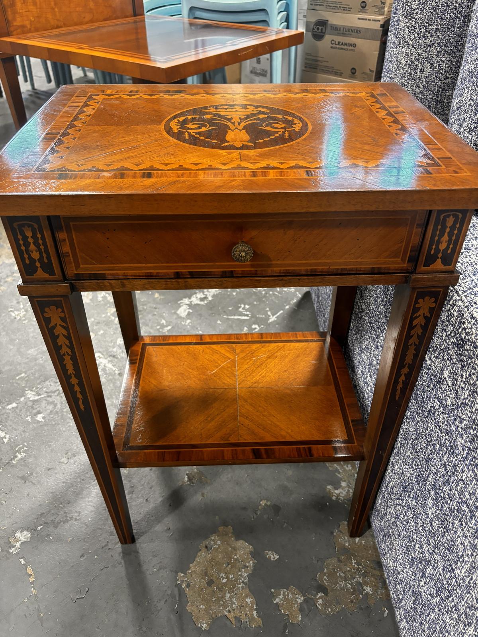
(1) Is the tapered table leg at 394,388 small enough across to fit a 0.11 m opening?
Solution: yep
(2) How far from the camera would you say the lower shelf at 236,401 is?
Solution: About 110.3 cm from the camera.
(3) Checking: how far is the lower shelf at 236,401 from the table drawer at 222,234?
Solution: Best guess: 41.5 cm.
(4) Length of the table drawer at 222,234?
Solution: Around 40.7 cm, longest side.
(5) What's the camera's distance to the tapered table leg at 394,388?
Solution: Roughly 87.7 cm.
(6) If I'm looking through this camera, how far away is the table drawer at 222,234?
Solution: Somewhere near 75.8 cm.
